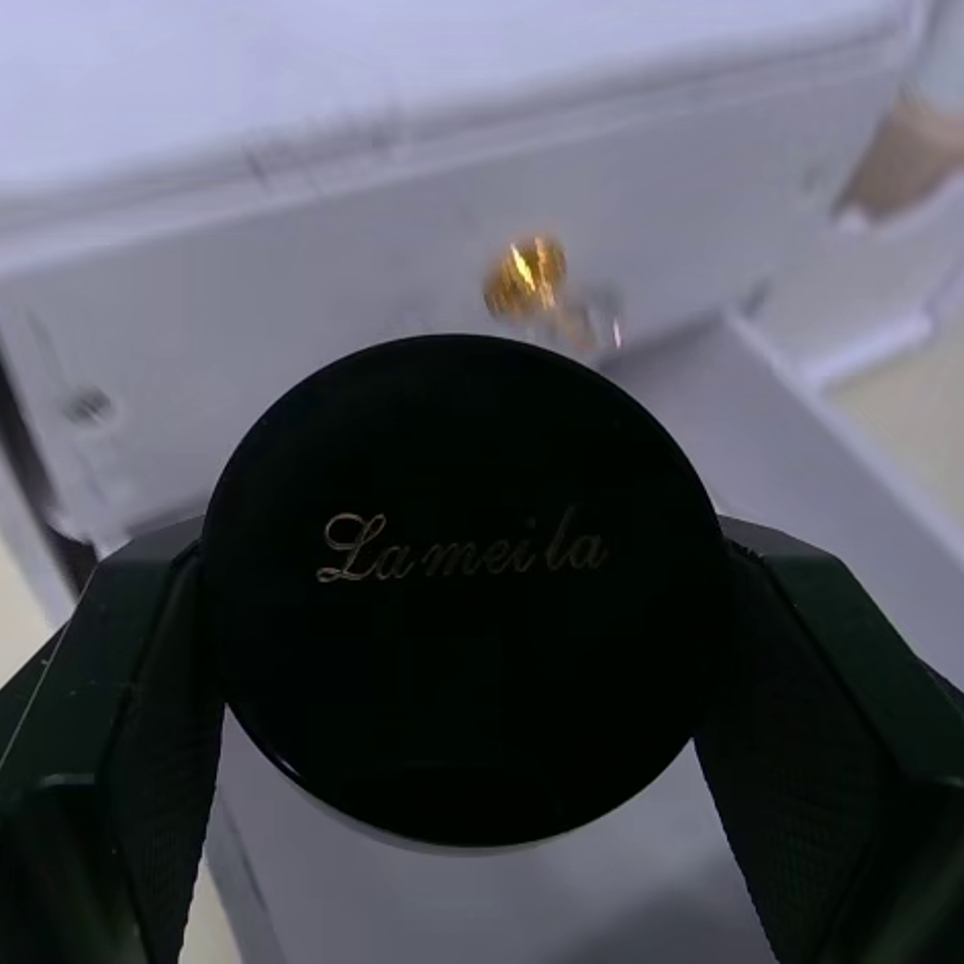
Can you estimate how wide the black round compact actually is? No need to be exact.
0.05 metres
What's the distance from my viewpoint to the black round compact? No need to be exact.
0.08 metres
